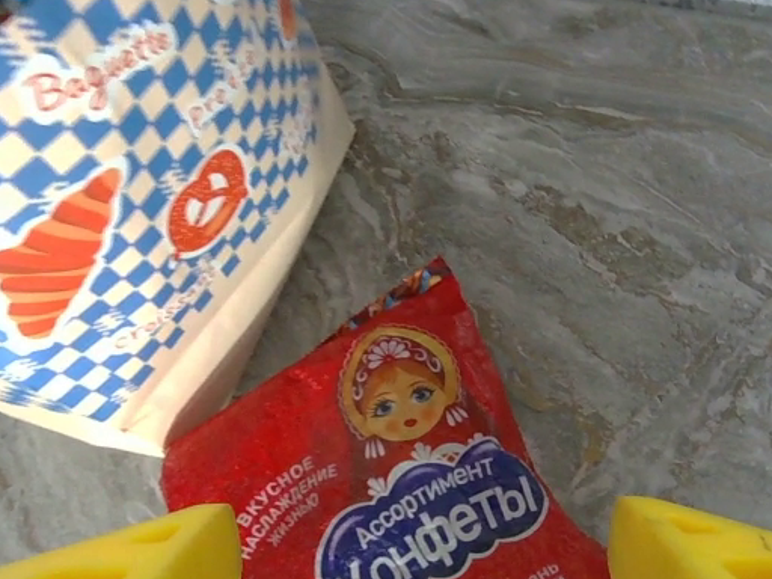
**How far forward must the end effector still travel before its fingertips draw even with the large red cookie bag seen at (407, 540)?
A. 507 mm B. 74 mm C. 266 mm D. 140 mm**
D

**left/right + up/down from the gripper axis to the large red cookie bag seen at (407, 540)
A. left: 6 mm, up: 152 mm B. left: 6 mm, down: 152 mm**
B

